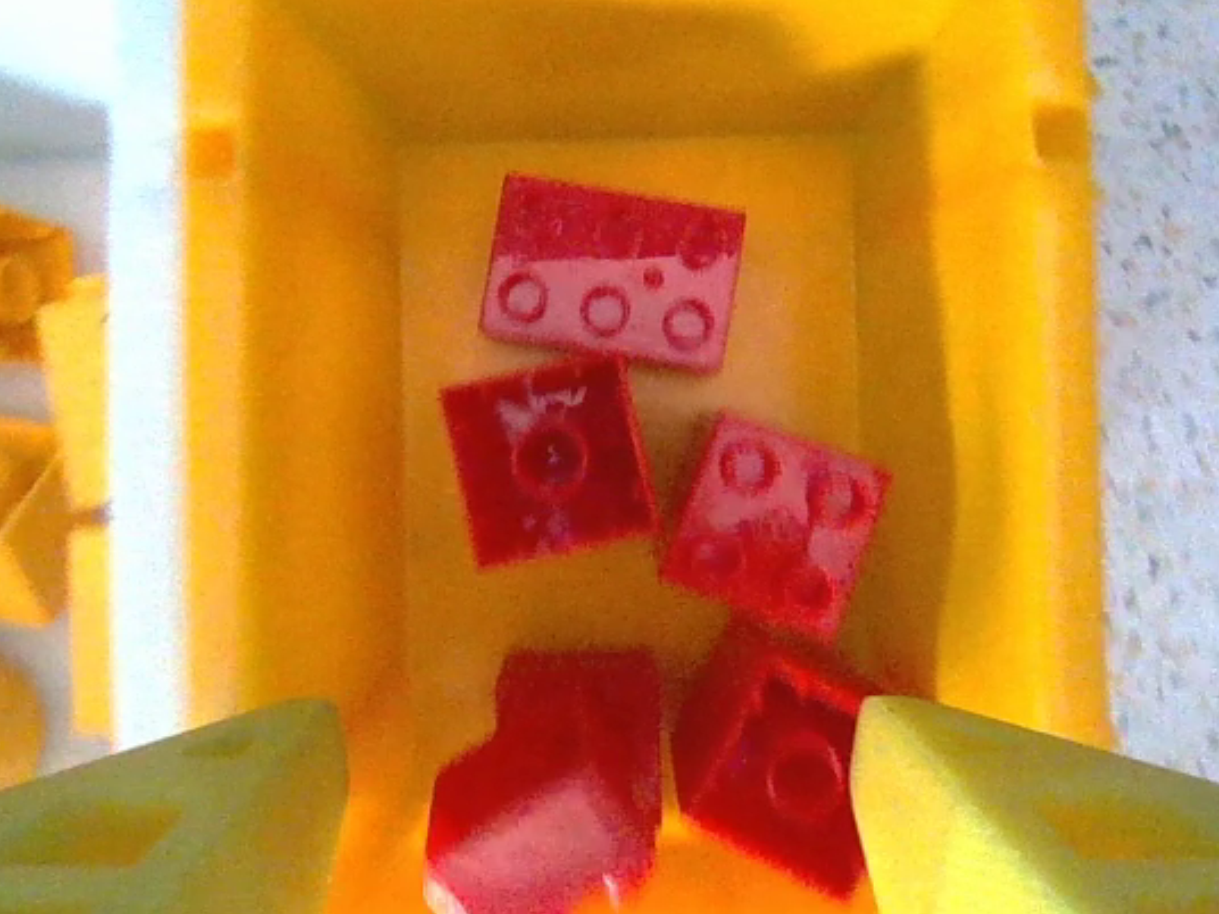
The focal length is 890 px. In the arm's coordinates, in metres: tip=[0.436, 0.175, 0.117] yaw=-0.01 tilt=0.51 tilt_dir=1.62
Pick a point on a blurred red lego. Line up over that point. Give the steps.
Blurred red lego: pixel (549, 780)
Where the gripper would land: (612, 600)
Error right in the image ≈ -0.008 m
Error up in the image ≈ -0.017 m
Image right, in the arm's axes = (cos(yaw), sin(yaw)) = (cos(-0.01), sin(-0.01)) = (1.000, -0.010)
Image up, in the arm's axes = (-sin(yaw), cos(yaw)) = (0.010, 1.000)
Move = error right × image right + error up × image up = -0.008 × (1.000, -0.010) + (-0.017) × (0.010, 1.000) = (-0.008, -0.017) m
New position = tip + move = (0.436, 0.175) + (-0.008, -0.017) = (0.428, 0.158) m
Distance to move = √((-0.008)² + (-0.017)²) = 0.019 m
Lined up before moving (within 0.02 m)? 0.019 < 0.02, so yes
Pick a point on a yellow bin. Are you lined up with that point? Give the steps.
Yellow bin: pixel (287, 312)
Where the gripper would land: (612, 600)
Error right in the image ≈ -0.046 m
Error up in the image ≈ 0.052 m
Image right, in the arm's axes = (cos(yaw), sin(yaw)) = (cos(-0.01), sin(-0.01)) = (1.000, -0.010)
Image up, in the arm's axes = (-sin(yaw), cos(yaw)) = (0.010, 1.000)
Move = error right × image right + error up × image up = -0.046 × (1.000, -0.010) + 0.052 × (0.010, 1.000) = (-0.045, 0.052) m
New position = tip + move = (0.436, 0.175) + (-0.045, 0.052) = (0.391, 0.227) m
Distance to move = √((-0.045)² + 0.052²) = 0.069 m
Lined up (within 0.02 m)? 0.069 ≥ 0.02, so no
